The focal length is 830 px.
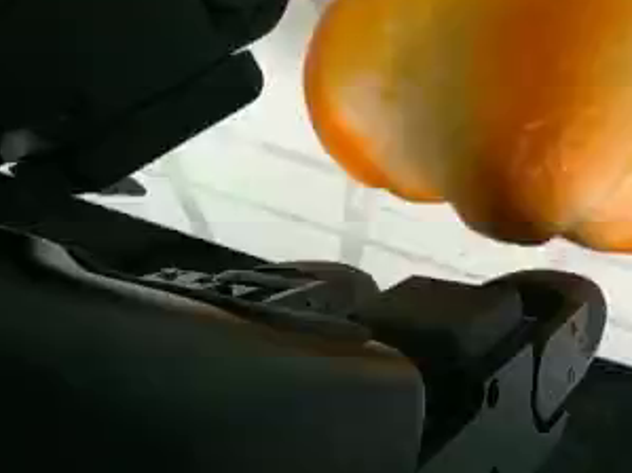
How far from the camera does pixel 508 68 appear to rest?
0.133 meters

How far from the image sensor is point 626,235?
15.5cm

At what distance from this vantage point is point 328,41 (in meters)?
0.157

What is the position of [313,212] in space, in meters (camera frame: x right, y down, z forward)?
(0.000, -0.012, 0.395)

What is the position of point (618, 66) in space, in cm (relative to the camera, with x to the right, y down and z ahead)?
(4.9, -2.8, 12.8)

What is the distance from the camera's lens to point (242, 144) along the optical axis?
33.7 centimetres

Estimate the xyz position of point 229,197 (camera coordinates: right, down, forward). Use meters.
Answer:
(-0.042, -0.020, 0.423)

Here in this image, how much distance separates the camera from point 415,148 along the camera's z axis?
15.1cm

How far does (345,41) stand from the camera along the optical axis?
0.154 metres

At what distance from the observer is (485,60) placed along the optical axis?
0.134 metres

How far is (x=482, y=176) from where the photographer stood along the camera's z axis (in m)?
0.143

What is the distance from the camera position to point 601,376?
74.9cm
